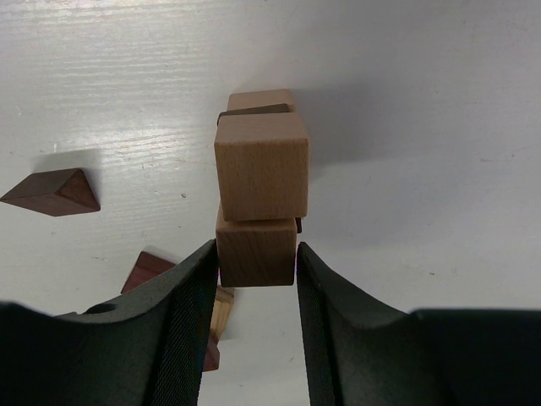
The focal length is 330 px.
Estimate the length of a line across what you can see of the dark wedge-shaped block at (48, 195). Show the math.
Real span ≈ 2.5 cm
Endpoints: (46, 172), (51, 216)
Span in pixels = √((51 − 46)² + (216 − 172)²) = 44 px
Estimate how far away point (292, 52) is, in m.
0.16
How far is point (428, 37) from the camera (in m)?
0.16
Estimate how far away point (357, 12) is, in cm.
14.9
